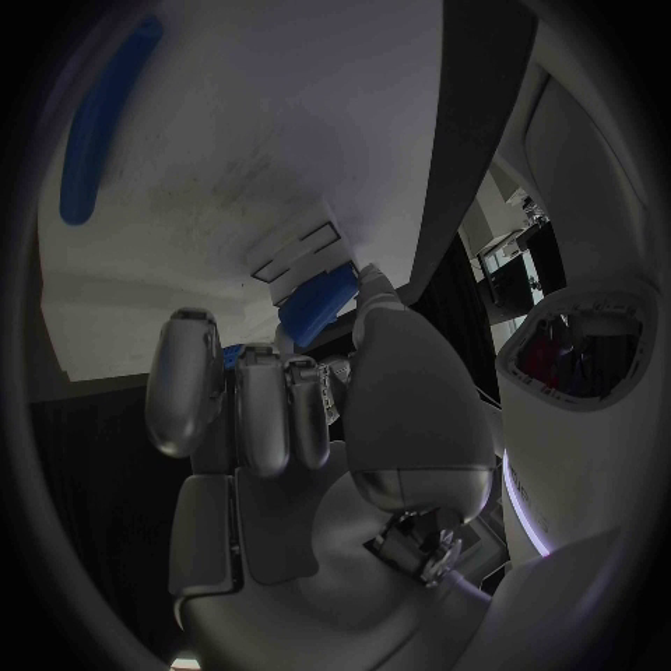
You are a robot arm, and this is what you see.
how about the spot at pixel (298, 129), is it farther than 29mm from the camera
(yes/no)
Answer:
yes
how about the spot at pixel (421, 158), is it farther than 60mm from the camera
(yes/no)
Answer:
yes
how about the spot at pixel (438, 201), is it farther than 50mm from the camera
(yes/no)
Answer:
yes
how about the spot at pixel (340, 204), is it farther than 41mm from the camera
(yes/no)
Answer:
yes
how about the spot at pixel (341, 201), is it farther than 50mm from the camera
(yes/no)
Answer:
yes
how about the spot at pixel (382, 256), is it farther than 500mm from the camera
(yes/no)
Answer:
no
